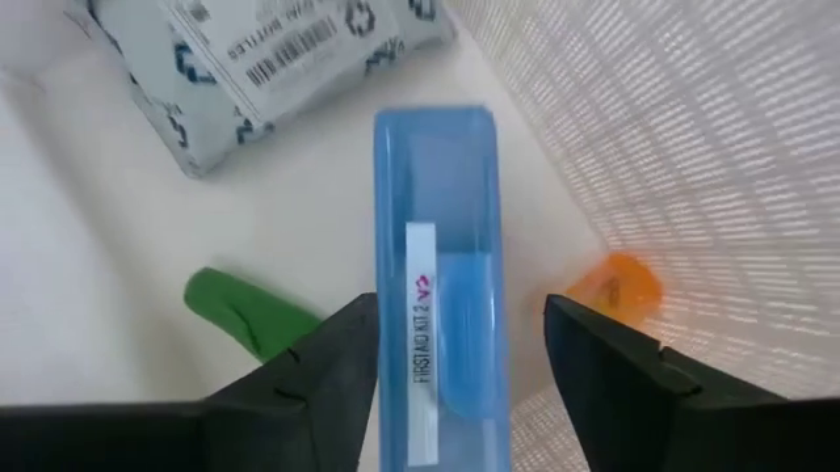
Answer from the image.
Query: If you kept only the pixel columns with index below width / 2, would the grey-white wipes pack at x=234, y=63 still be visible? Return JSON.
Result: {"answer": "yes"}
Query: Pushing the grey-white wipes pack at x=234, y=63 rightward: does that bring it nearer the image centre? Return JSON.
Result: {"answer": "yes"}
